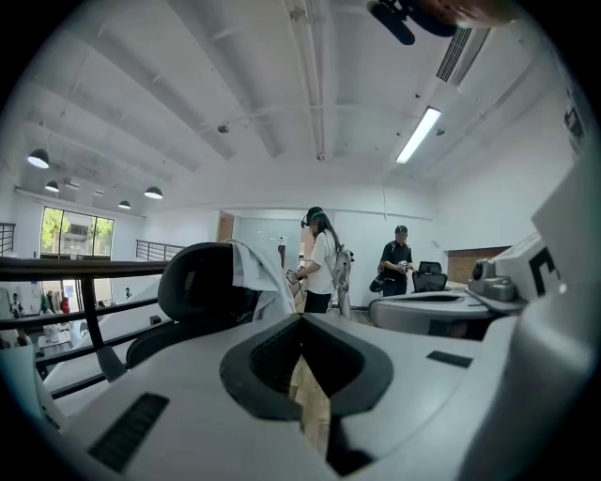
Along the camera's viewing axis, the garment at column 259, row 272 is 0.3 m out.
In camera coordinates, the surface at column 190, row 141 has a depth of 2.6 m.
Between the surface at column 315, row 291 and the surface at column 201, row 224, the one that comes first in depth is the surface at column 315, row 291.
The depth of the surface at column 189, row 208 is 4.0 m.
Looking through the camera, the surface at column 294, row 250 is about 4.3 m away.
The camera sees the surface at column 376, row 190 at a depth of 2.9 m.
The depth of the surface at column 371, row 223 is 3.0 m.
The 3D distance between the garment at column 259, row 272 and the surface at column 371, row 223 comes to 3.2 m.
